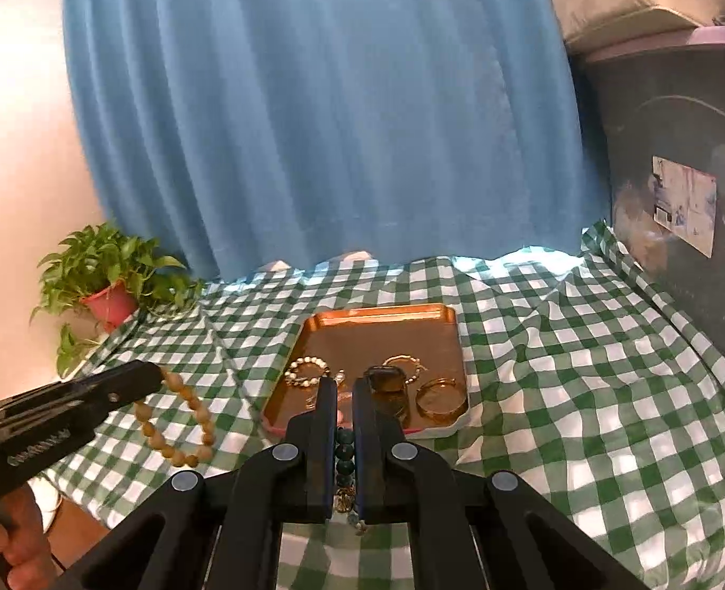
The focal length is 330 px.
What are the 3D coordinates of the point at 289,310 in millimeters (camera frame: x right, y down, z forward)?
(-145, 30, 636)

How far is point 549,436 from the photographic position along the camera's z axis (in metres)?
0.27

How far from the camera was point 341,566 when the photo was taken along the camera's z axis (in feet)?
0.69

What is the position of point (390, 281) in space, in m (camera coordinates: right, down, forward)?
(0.056, -0.027, 0.658)

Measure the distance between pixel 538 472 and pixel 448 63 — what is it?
0.61m

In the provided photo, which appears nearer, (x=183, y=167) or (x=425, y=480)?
(x=425, y=480)

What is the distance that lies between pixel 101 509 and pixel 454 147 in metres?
0.80

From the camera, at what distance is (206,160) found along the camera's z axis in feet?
2.09

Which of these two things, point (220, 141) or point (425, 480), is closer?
point (425, 480)

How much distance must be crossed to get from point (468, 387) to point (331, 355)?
21.8 cm

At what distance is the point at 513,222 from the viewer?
575mm

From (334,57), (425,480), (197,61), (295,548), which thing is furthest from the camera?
(197,61)

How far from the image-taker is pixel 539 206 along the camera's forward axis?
1.826ft

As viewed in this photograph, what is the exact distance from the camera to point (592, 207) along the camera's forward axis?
1.834 ft

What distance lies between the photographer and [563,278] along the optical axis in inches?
21.38

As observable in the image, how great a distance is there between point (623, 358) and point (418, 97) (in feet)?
1.75

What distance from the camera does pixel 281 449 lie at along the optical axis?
2.92 inches

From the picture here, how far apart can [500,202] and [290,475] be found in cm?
60.8

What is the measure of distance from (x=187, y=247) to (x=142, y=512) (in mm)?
821

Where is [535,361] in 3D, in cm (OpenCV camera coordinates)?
(22.9, 8.6, 37.9)

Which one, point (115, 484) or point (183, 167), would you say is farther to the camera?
point (183, 167)

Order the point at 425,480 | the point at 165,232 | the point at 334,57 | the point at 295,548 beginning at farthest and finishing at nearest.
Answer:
the point at 165,232
the point at 334,57
the point at 295,548
the point at 425,480

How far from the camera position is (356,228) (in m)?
0.72
